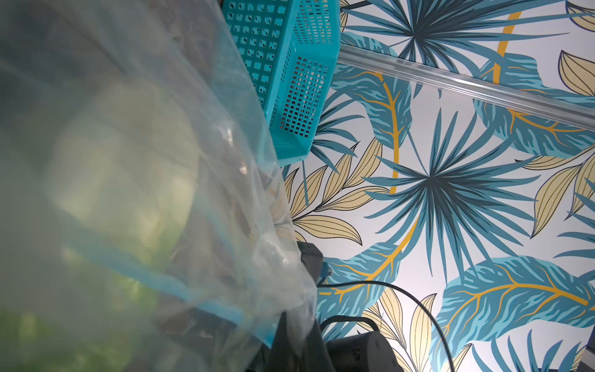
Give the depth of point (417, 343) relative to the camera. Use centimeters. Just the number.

61.0

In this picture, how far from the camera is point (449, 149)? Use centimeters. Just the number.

60.4

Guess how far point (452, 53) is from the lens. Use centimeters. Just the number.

52.0

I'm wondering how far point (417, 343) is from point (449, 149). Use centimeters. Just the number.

53.7

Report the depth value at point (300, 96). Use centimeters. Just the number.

52.2

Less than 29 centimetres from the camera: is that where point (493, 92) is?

No

